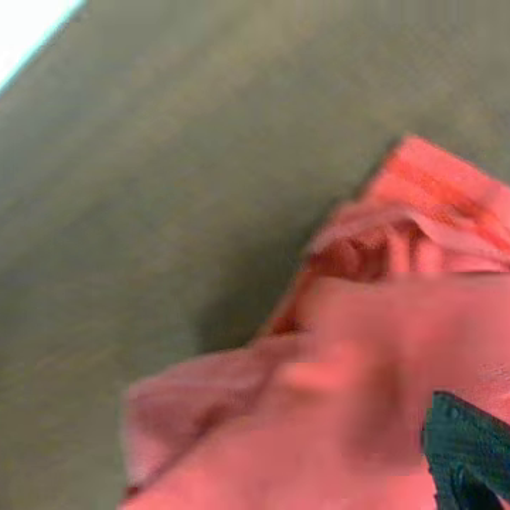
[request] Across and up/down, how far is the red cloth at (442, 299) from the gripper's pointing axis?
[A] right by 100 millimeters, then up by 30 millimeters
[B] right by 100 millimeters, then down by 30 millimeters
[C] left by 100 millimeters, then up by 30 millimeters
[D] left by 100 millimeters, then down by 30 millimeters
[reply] [B]
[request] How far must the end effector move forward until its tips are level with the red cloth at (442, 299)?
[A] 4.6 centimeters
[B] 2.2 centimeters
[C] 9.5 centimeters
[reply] [C]
